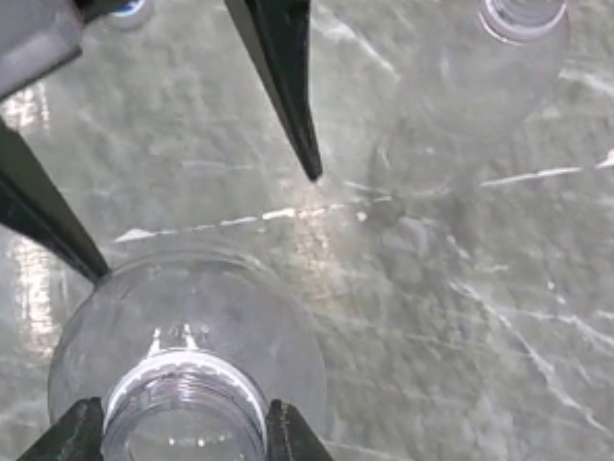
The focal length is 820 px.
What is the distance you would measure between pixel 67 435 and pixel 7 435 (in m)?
0.387

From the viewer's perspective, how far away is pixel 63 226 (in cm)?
27.9

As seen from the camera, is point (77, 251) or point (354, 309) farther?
point (354, 309)

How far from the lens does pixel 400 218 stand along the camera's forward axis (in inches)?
20.21

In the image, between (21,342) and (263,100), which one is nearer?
(21,342)

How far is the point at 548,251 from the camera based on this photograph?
51.5cm

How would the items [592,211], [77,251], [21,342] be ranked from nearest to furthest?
1. [77,251]
2. [21,342]
3. [592,211]

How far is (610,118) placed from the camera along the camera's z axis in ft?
1.764

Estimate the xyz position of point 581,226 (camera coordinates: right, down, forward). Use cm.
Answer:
(16.6, -0.1, 52.0)

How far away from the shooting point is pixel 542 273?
0.511m

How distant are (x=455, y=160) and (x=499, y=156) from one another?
0.067 metres

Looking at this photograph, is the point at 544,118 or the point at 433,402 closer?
the point at 433,402

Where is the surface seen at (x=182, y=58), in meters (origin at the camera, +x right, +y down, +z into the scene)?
(-0.080, -0.109, 0.528)

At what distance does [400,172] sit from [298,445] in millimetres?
413

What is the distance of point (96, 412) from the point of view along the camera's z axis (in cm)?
13.4

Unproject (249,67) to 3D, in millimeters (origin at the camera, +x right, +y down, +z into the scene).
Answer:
(-38, -103, 530)

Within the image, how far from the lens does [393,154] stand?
1.714ft

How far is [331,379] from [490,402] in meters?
0.096

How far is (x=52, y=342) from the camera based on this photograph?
479mm

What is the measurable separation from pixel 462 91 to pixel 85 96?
0.258 m

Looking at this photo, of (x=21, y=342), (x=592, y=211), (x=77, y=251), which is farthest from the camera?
(x=592, y=211)

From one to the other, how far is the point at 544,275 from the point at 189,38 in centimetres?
26.7

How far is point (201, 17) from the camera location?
53.6 centimetres
